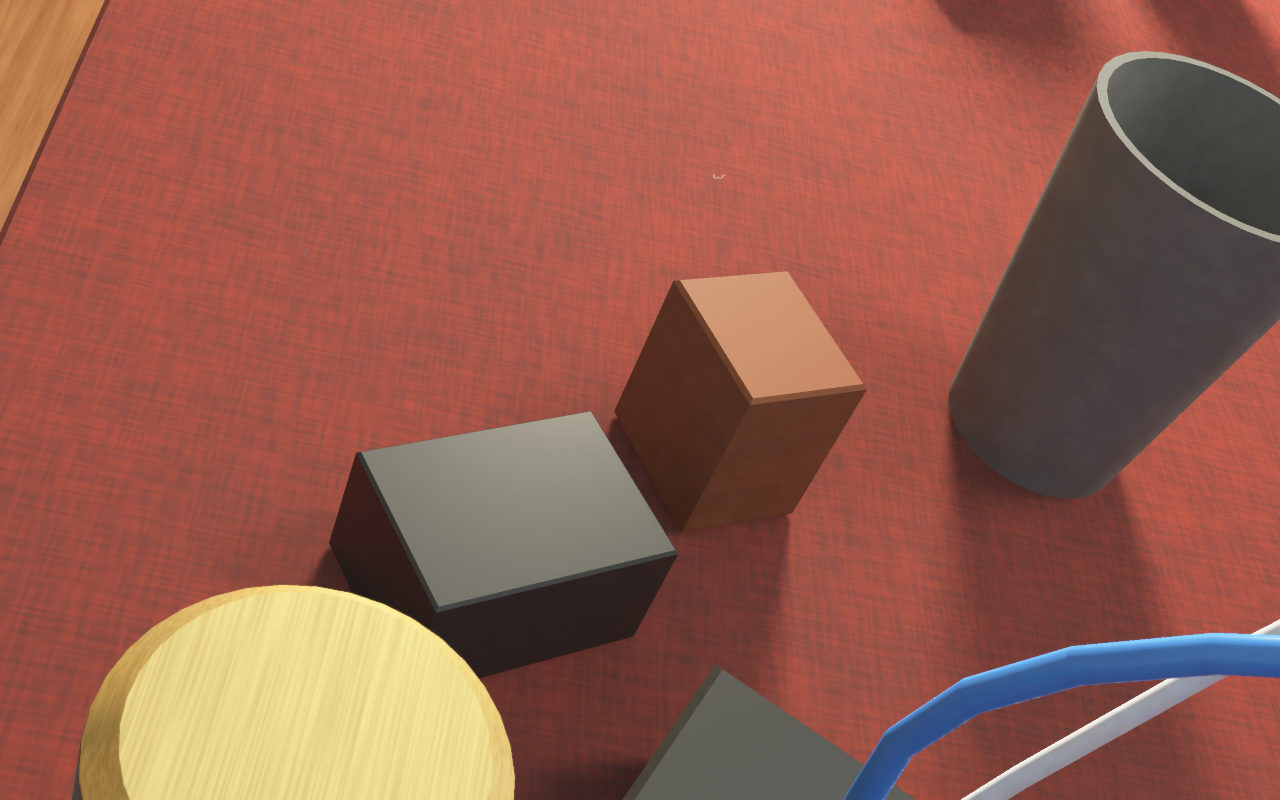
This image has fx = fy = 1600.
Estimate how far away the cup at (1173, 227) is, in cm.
45.8
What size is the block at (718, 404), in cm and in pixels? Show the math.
Real size ≈ 6.2 cm
Opposite edges: (636, 450), (833, 341)
Size in pixels = √((833 − 636)² + (450 − 341)²) = 225 px
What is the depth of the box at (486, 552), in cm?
37.4
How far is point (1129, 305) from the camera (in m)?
0.426
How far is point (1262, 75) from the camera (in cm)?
74.1
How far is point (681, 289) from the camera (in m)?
0.411
